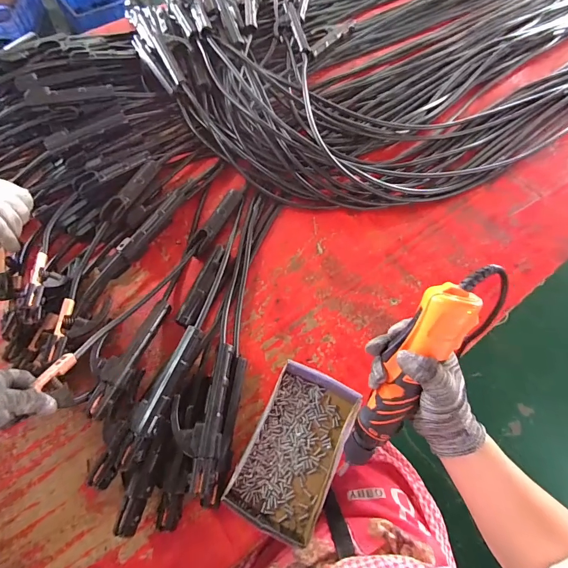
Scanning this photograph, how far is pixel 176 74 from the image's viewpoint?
2.318 feet

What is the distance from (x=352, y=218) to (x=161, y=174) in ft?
1.260

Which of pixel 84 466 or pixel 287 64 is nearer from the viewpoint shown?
pixel 84 466

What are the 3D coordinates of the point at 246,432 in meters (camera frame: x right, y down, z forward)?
(-0.055, 0.218, 0.514)

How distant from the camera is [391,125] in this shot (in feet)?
2.424

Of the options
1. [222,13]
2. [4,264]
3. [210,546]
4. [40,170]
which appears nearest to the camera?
[210,546]

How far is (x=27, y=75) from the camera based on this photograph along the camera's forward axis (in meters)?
0.652

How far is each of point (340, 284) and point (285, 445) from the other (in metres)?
0.279

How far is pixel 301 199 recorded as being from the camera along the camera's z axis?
0.690m

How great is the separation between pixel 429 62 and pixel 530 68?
0.251 m

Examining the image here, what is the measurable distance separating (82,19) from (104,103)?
1651 mm

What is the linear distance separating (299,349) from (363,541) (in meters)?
0.268

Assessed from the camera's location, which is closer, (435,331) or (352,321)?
(435,331)

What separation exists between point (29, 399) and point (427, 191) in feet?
2.314

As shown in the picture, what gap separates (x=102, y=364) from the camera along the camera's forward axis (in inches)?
19.27

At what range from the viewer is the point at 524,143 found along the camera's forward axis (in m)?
0.739

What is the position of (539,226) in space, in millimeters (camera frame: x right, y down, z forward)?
(484, -109, 663)

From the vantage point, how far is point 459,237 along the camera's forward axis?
2.200ft

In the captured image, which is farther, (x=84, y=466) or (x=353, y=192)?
(x=353, y=192)

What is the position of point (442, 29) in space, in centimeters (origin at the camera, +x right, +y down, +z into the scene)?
(40.9, -65.7, 90.3)

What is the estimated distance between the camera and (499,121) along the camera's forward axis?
76.8 cm

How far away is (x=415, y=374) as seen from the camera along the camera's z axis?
1.026 feet

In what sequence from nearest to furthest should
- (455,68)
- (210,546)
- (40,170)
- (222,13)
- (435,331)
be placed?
(435,331)
(210,546)
(40,170)
(222,13)
(455,68)
